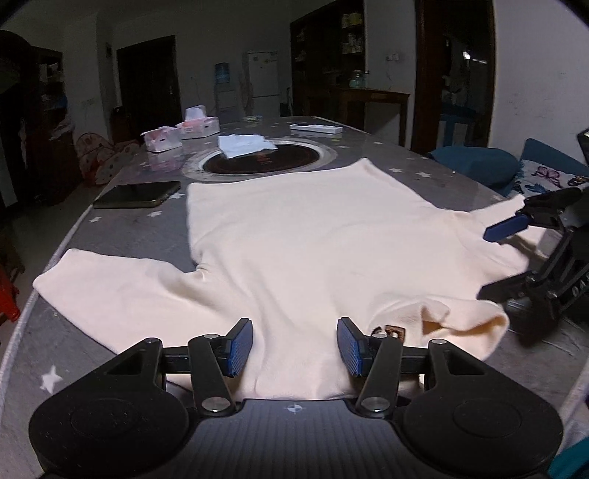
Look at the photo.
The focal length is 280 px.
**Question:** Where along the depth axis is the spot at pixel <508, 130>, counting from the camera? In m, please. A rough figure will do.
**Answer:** I'd say 1.30 m.

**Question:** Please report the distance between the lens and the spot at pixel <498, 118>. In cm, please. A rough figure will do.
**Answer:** Looks like 134 cm.

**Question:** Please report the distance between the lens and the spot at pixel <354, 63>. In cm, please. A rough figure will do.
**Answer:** Roughly 274 cm.

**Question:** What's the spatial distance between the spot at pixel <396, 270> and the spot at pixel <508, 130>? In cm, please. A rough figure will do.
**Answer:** Around 197 cm, point to point.

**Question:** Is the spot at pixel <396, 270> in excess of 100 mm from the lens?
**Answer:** yes

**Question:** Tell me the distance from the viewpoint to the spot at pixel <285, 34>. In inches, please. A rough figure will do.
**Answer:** The depth is 144 in.

